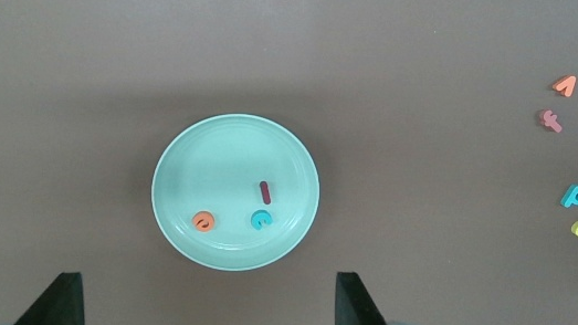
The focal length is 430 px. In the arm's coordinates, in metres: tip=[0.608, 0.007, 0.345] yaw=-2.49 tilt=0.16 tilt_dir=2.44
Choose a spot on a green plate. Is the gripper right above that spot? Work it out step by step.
Green plate: at (224, 165)
Going straight down, the gripper lands at: (217, 101)
Gap right in the picture: about 0.006 m
Gap up in the picture: about -0.078 m
Picture right, in the arm's axes = (cos(yaw), sin(yaw)) = (cos(-2.49), sin(-2.49)) = (-0.795, -0.606)
Picture up, in the arm's axes = (-sin(yaw), cos(yaw)) = (0.606, -0.795)
Move = gap right * picture right + gap up * picture up = 0.006 * (-0.795, -0.606) + (-0.078) * (0.606, -0.795) = (-0.052, 0.058) m
New position = tip + move = (0.608, 0.007) + (-0.052, 0.058) = (0.556, 0.065) m
Length of the move = sqrt((-0.052)^2 + 0.058^2) = 0.078 m
Lined up (within 0.02 m)? 0.078 >= 0.02, so no
